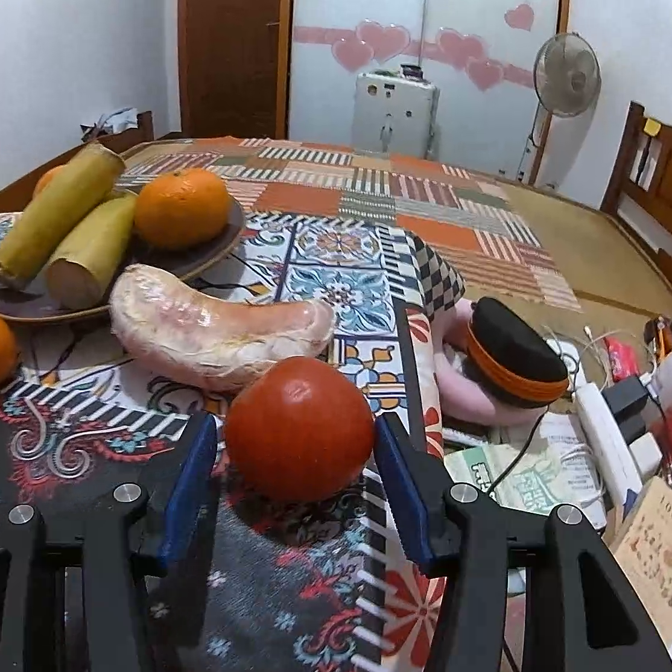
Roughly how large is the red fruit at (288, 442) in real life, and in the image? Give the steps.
Real span ≈ 4.2 cm
Opposite edges: (244, 478), (358, 389)
Apparent span = √((358 - 244)² + (478 - 389)²) = 145 px
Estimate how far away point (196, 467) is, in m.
0.089
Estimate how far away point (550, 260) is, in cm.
69.0
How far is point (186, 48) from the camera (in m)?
2.109
